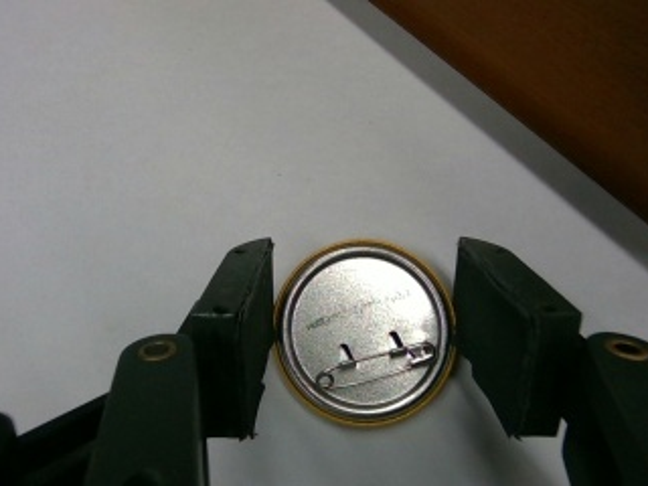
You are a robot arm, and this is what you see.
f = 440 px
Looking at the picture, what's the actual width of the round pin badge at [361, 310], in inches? Just about 1.4 inches.
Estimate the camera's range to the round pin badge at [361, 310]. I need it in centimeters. Approximately 9.2 centimeters.
